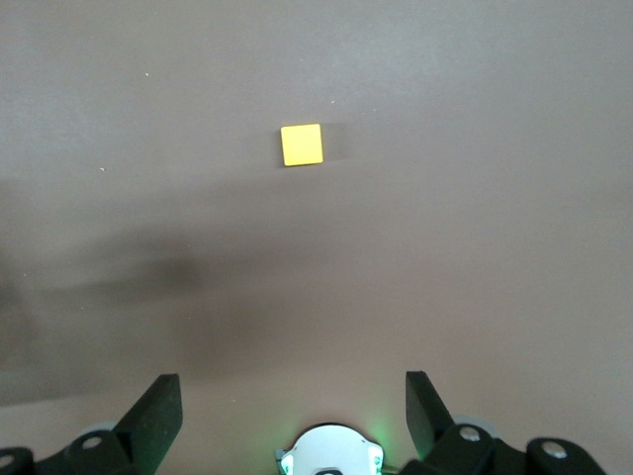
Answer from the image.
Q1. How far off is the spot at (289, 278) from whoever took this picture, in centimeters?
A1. About 61.2 cm

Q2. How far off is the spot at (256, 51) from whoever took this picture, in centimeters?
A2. About 50.8 cm

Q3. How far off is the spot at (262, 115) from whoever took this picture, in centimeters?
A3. About 53.4 cm

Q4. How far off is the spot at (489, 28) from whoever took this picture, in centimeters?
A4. About 49.3 cm

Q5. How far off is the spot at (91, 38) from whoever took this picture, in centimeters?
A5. About 50.6 cm

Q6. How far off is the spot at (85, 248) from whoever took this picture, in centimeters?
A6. About 60.2 cm

